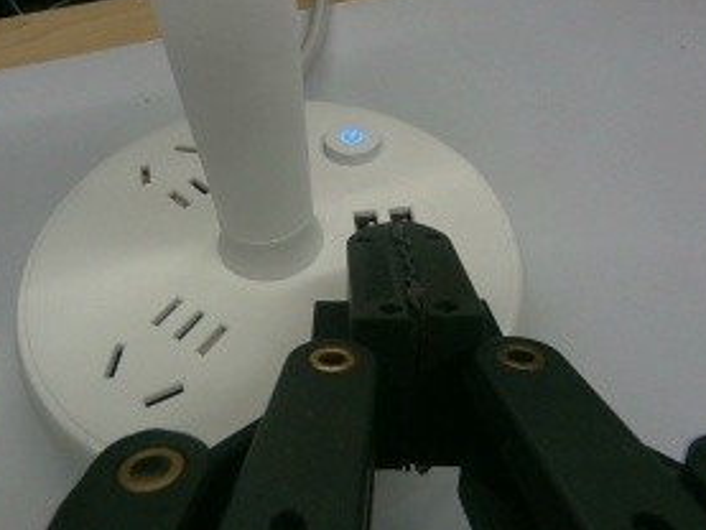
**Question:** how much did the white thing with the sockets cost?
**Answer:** I can't tell its price from a photo.

**Question:** Depth-wise, which is further back, point (666,21) or the button at pixel (350,138)?
**Answer:** point (666,21)

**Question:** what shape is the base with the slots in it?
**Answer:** It's round, like a flat disc.

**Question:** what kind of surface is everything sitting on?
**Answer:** It's on a plain, light grey or whitish flat surface, like a tabletop.

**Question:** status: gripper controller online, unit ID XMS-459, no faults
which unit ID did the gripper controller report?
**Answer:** It reported unit ID XMS-459.

**Question:** Using depth, how far is point (87,459) from the button at pixel (350,138)? (Unit: mm)
**Answer:** 99

